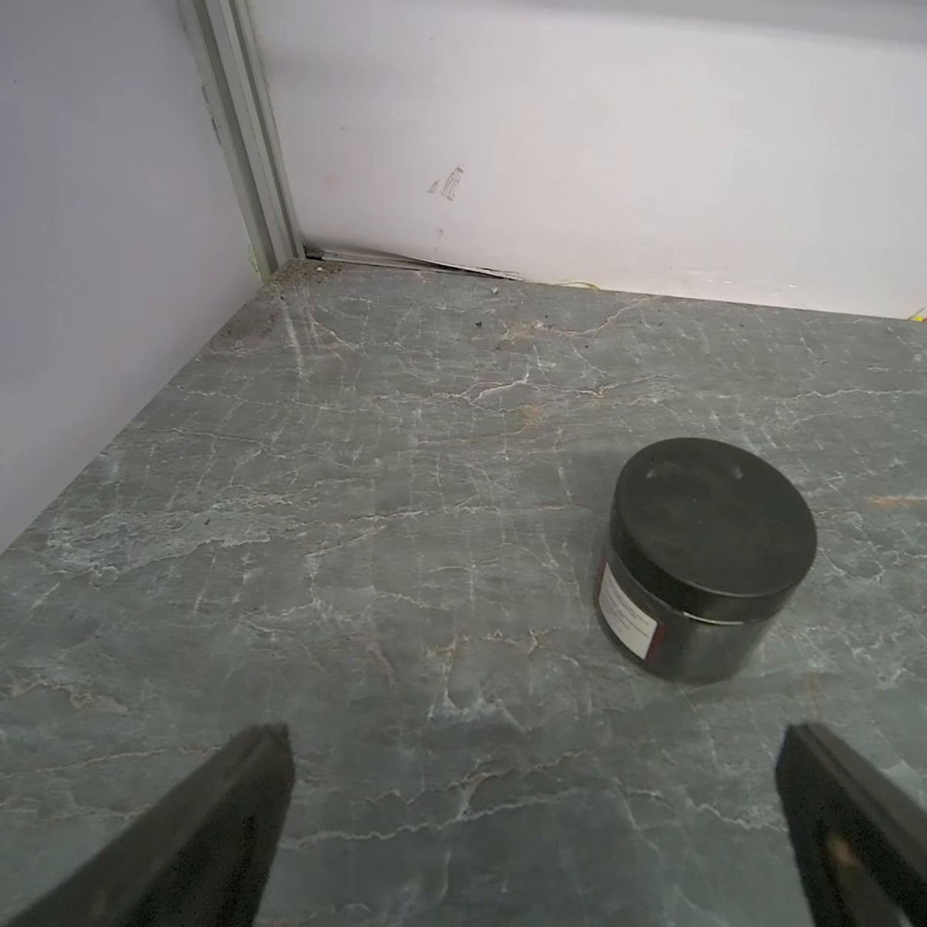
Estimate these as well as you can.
**Question:** What advance is still needed to bring the fingertips level with the black jar?
**Answer:** roughly 0.075 metres

**Question:** Does the end effector need a leftward or rightward shift to align with the black jar?
**Answer:** right

